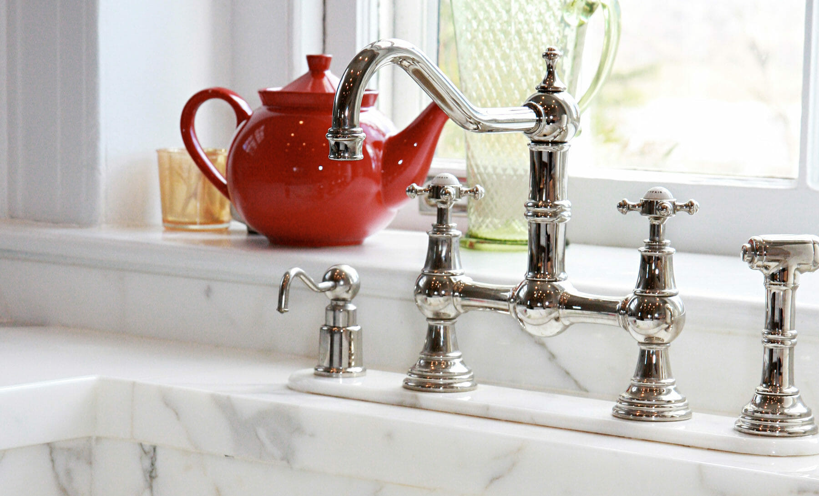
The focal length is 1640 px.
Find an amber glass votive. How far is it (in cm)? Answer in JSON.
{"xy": [191, 191], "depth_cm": 197.1}
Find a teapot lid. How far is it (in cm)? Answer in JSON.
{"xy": [311, 88], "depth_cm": 179.5}
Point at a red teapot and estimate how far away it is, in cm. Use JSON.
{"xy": [303, 165], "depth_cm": 176.7}
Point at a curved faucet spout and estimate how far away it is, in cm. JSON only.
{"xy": [427, 81], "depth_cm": 140.8}
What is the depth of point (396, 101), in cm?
210.5
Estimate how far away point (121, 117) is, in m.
1.982
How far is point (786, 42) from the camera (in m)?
1.827
